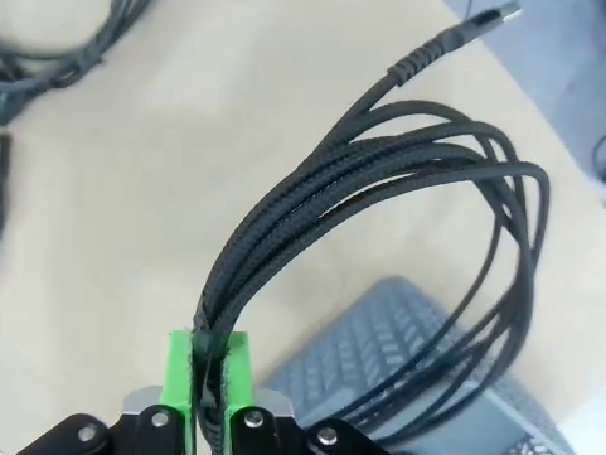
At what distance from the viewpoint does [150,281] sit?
0.32m

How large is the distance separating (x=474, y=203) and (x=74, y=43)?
0.30 m

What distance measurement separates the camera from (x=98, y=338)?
0.34m

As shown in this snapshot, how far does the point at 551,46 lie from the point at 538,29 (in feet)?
0.21

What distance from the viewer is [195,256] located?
0.32m

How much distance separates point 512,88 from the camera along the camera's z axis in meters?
0.29

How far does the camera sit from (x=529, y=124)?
11.82 inches

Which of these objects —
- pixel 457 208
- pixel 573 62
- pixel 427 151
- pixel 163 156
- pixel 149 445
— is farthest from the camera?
pixel 573 62

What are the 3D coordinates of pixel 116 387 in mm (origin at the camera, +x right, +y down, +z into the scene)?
(-162, 140, 361)

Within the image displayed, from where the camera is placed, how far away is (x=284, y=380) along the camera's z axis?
34.2 centimetres

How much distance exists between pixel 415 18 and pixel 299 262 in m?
0.19

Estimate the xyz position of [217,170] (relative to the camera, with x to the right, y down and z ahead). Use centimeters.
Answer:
(-5.6, -3.7, 29.7)

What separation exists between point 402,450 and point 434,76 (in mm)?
346

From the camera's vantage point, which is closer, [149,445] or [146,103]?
[149,445]

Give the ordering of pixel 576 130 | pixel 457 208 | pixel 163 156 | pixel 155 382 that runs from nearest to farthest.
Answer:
pixel 163 156
pixel 457 208
pixel 155 382
pixel 576 130

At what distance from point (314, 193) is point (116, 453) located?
0.08m

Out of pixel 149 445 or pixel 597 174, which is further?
pixel 597 174

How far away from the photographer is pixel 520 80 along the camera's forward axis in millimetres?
1139

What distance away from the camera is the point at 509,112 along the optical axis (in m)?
0.30

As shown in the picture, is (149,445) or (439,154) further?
(439,154)

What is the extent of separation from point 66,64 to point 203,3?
0.09m

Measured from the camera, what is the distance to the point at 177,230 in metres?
0.31

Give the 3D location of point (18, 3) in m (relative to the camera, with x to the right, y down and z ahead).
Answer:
(-0.186, -0.151, 0.237)
